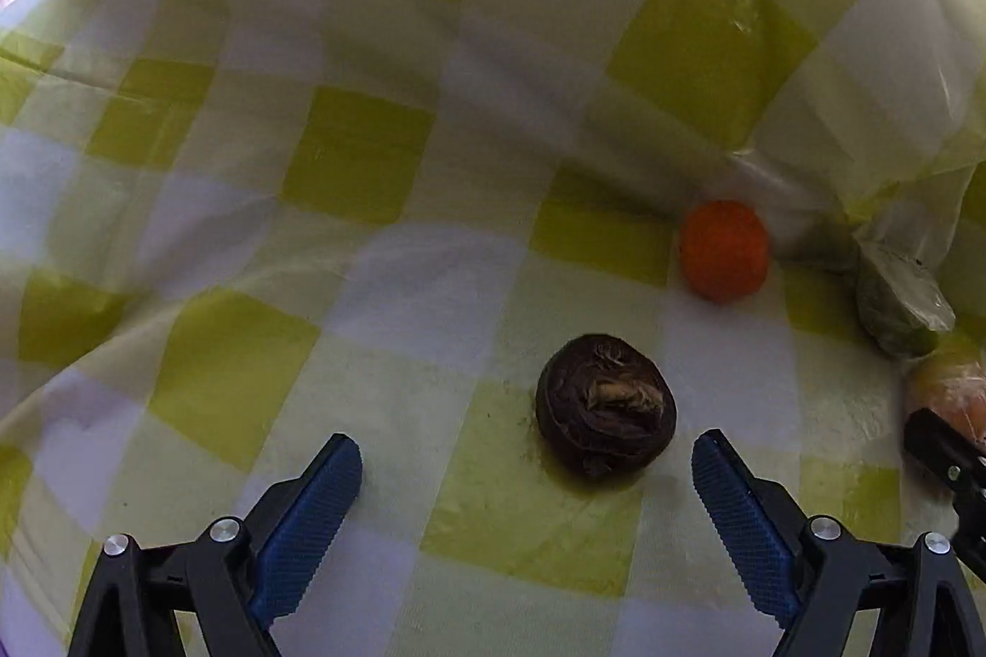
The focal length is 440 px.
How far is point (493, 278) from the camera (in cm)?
16.0
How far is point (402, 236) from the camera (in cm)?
16.6
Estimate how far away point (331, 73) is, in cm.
15.2
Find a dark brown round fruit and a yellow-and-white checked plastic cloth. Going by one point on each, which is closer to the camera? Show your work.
Dark brown round fruit: at (604, 405), depth ≈ 11.1 cm
Yellow-and-white checked plastic cloth: at (351, 132), depth ≈ 16.6 cm
Depths: 11.1 < 16.6
Closer to the camera: dark brown round fruit
